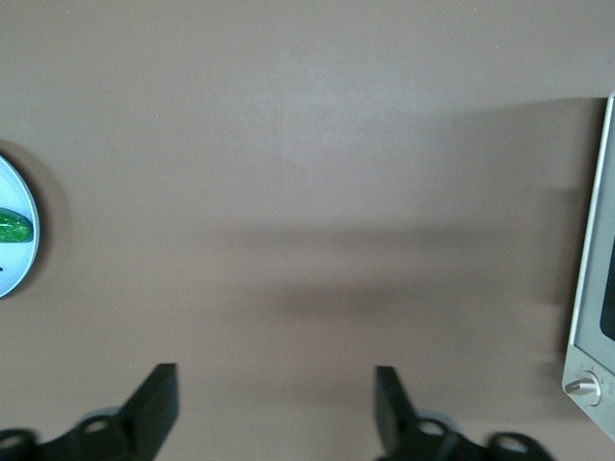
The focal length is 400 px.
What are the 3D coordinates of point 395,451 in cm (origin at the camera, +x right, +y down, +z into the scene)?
(2.1, 5.2, 9.2)

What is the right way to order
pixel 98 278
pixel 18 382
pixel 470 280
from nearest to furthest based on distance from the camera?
pixel 470 280 → pixel 98 278 → pixel 18 382

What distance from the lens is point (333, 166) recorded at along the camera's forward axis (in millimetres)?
500

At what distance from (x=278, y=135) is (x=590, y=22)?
38.4 centimetres

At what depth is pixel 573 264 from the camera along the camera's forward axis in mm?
500

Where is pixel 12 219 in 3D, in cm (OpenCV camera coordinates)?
(-38.8, -1.5, 51.9)

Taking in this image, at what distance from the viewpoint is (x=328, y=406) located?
556 millimetres

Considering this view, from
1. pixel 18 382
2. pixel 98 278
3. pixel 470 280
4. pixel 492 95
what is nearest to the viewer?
pixel 492 95

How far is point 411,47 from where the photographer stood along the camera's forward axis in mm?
472

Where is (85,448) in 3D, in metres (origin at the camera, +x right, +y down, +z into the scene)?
(-0.051, 0.050, 0.090)

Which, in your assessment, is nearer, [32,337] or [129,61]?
[129,61]

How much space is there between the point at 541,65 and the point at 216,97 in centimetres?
39.1

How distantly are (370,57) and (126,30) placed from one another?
0.302 m

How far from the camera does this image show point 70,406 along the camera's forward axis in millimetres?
582

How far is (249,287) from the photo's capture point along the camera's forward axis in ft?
1.752

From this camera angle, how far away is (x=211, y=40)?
485 millimetres

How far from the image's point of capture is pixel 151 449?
4.52 inches

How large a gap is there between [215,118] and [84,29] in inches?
7.67

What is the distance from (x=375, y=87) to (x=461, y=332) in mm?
336

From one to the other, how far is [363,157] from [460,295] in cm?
22.0

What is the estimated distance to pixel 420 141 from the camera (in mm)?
488

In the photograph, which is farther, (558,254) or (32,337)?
(32,337)
